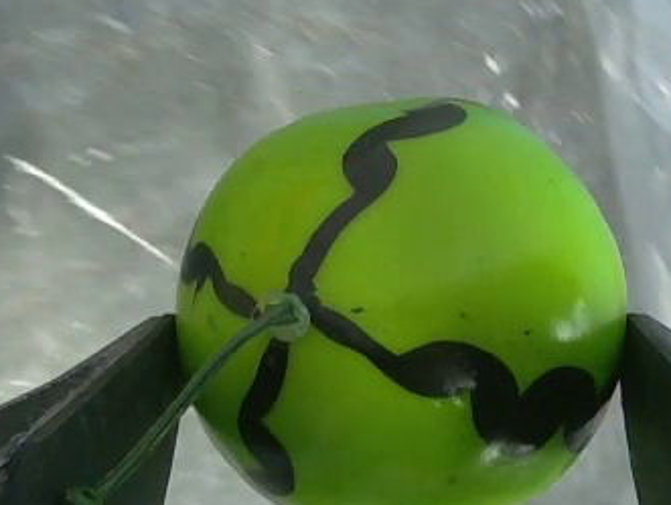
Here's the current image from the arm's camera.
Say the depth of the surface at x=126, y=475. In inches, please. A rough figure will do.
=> 5
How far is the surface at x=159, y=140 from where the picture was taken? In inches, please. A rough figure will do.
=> 11
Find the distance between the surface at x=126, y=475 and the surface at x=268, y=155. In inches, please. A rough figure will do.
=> 2
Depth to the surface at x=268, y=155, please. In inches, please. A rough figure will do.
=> 5
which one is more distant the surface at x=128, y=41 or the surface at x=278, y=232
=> surface at x=128, y=41
